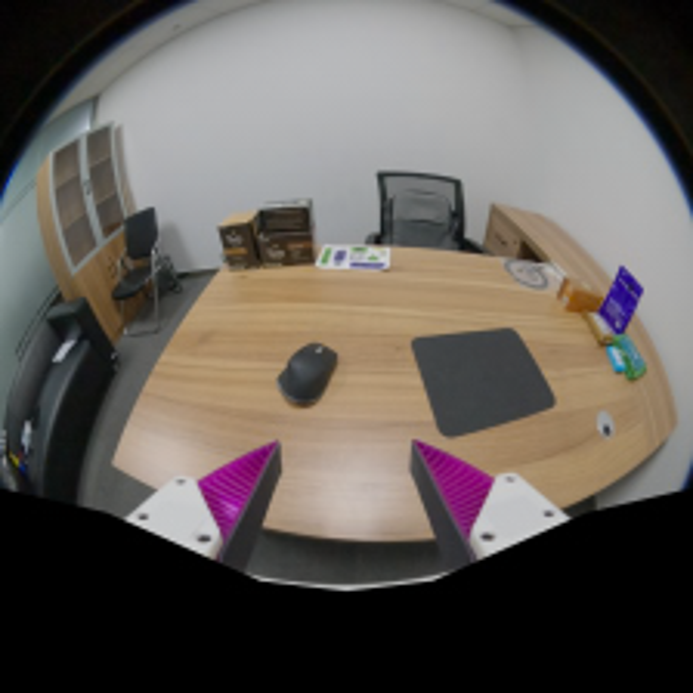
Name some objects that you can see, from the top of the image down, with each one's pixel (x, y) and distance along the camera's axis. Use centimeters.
- black chair: [416, 208]; 103.5 cm
- brown cardboard box: [239, 239]; 63.9 cm
- brown cardboard box: [276, 249]; 66.9 cm
- white printed paper: [332, 255]; 75.0 cm
- black chair: [140, 264]; 174.1 cm
- black computer mouse: [307, 372]; 40.5 cm
- black mouse pad: [474, 382]; 42.9 cm

